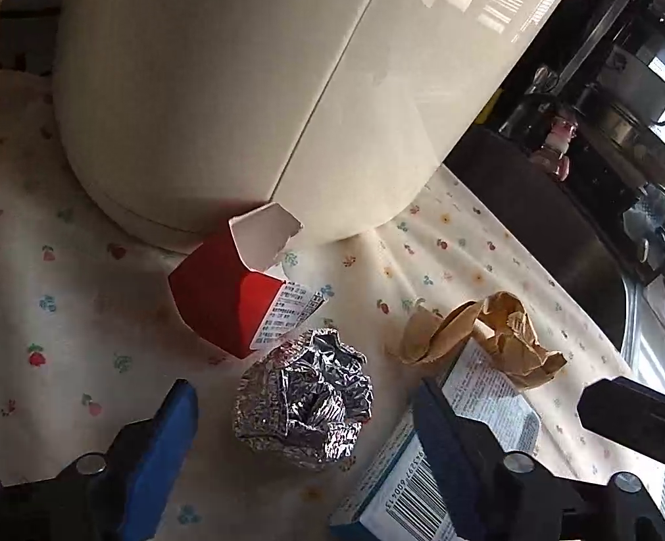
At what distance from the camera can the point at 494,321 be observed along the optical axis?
0.18 m

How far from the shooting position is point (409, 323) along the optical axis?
18.6cm

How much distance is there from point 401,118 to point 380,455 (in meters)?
0.12

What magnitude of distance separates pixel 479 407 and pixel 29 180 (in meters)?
0.21

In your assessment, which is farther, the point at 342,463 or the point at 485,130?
the point at 485,130

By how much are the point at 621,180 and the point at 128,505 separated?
66.4 centimetres

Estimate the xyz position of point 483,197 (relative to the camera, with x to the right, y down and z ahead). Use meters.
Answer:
(0.224, -0.108, 0.564)

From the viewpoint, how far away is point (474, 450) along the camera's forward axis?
0.08m

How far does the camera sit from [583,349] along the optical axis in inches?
10.38

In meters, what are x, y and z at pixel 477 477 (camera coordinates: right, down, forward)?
(0.030, 0.042, 0.071)

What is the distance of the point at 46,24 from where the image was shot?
0.555 feet

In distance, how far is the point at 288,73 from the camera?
0.10m

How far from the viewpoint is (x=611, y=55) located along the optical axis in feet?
1.59

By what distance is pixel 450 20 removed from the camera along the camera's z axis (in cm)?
10.7

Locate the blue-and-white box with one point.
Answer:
[425, 508]

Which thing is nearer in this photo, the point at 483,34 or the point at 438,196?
the point at 483,34

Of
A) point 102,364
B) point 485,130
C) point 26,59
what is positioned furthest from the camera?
point 485,130

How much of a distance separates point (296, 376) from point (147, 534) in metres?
0.06
